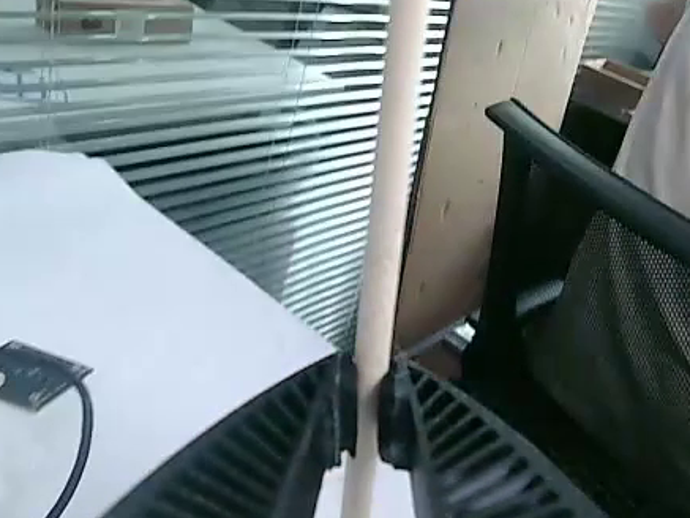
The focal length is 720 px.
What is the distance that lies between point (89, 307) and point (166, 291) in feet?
0.191

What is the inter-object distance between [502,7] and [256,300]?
19.22 inches

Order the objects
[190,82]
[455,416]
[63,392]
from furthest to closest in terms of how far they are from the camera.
[190,82], [63,392], [455,416]

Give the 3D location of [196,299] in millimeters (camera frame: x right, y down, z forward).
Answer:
(-113, 31, 553)

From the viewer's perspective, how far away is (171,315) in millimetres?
533

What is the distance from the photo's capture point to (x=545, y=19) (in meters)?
0.907

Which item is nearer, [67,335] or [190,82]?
[67,335]

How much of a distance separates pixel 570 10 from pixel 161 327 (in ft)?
2.354

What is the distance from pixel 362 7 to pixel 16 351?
1.874 ft

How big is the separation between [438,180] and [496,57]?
0.165 m

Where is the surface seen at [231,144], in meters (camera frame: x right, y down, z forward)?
(-0.129, -0.130, 0.815)

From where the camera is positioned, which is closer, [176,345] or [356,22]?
[176,345]

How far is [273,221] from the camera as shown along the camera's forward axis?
93.0 cm

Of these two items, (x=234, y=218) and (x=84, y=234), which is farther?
(x=234, y=218)

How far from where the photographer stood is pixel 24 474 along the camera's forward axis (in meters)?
0.397

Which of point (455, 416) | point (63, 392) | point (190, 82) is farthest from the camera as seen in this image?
point (190, 82)

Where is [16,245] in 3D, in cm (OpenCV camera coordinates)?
(-24.9, -1.0, 55.8)

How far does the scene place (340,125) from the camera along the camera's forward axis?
93.1 centimetres

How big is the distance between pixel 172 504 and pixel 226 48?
704mm

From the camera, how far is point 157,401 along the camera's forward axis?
46.1cm

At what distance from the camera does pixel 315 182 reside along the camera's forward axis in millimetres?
954

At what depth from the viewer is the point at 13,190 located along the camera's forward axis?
1.981 ft

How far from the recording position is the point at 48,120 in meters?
0.637
